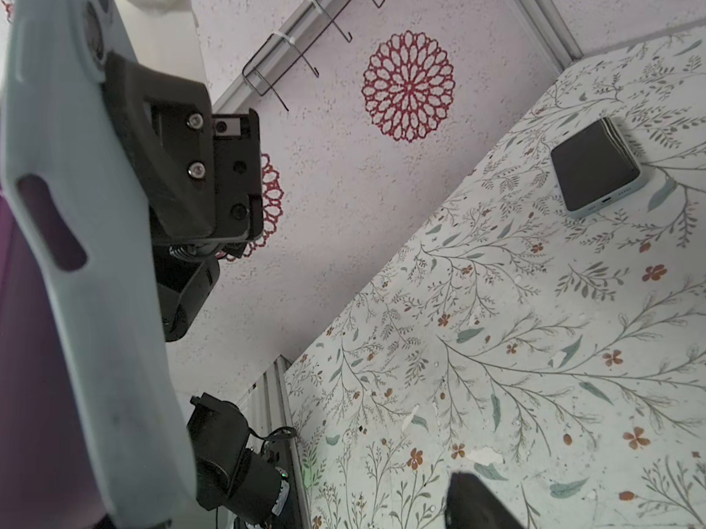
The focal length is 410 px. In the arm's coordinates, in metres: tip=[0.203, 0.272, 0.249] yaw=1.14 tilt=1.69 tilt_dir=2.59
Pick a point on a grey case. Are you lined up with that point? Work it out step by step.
Grey case: at (114, 352)
Where the gripper would land if lowered straight down: (305, 496)
Error right in the image ~ 0.006 m (measured parallel to the ground, though from here the point appears left of the landing spot)
Error up in the image ~ -0.013 m (measured parallel to the ground, though from here the point appears above the landing spot)
Image right, in the arm's axes = (cos(yaw), sin(yaw)) = (cos(1.14), sin(1.14)) = (0.418, 0.909)
Image up, in the arm's axes = (-sin(yaw), cos(yaw)) = (-0.909, 0.418)
Move = error right * image right + error up * image up = 0.006 * (0.418, 0.909) + (-0.013) * (-0.909, 0.418) = (0.014, 0.000) m
Target = tip + move = (0.203, 0.272) + (0.014, 0.000) = (0.217, 0.272) m
Length of the move = sqrt(0.014**2 + 0.000**2) = 0.014 m
Lined up (within 0.02 m)? 0.014 < 0.02, so yes
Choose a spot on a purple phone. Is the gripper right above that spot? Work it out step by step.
Purple phone: at (0, 363)
Where the gripper would land if lowered straight down: (305, 496)
Error right in the image ~ -0.007 m
Error up in the image ~ -0.015 m (measured parallel to the ground, though from here the point appears above the landing spot)
Image right, in the arm's axes = (cos(yaw), sin(yaw)) = (cos(1.14), sin(1.14)) = (0.418, 0.909)
Image up, in the arm's axes = (-sin(yaw), cos(yaw)) = (-0.909, 0.418)
Move = error right * image right + error up * image up = -0.007 * (0.418, 0.909) + (-0.015) * (-0.909, 0.418) = (0.011, -0.013) m
Target = tip + move = (0.203, 0.272) + (0.011, -0.013) = (0.214, 0.259) m
Length of the move = sqrt(0.011**2 + (-0.013)**2) = 0.017 m
Lined up (within 0.02 m)? 0.017 < 0.02, so yes
